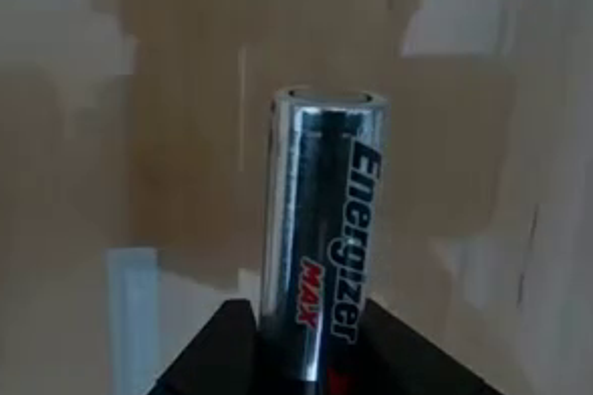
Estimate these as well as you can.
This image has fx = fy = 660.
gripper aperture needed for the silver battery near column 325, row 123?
About 0.5in, judging by the image.

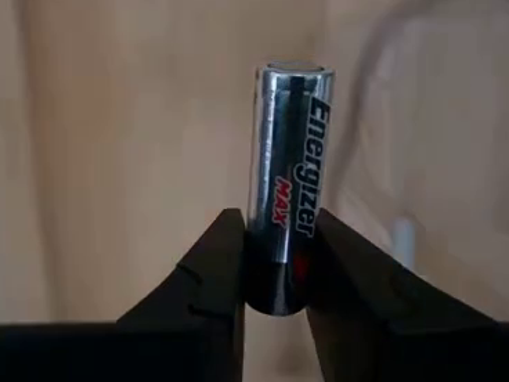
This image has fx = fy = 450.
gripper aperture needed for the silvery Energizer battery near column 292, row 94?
About 0.5in, judging by the image.

